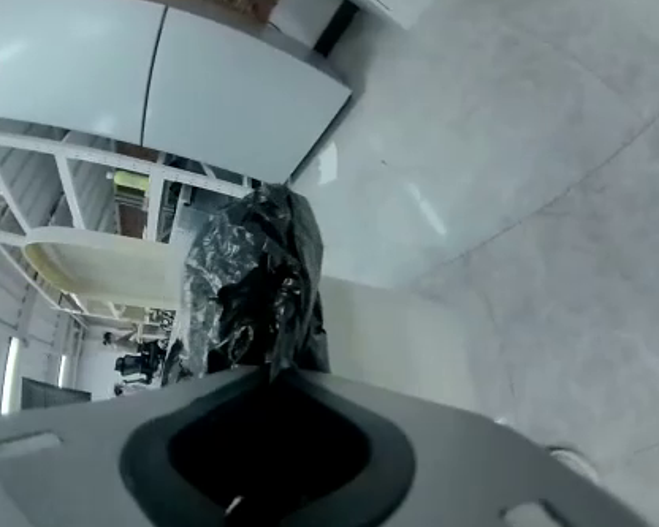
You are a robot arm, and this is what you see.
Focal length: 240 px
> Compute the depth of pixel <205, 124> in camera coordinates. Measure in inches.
27.3 inches.
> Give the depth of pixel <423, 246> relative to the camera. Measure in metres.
0.560 metres.
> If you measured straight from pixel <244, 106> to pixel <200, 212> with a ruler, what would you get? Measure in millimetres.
533 millimetres.
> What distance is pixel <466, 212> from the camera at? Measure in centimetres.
49.0 centimetres.
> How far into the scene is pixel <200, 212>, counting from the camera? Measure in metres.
0.980 metres.
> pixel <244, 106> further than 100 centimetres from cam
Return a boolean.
False
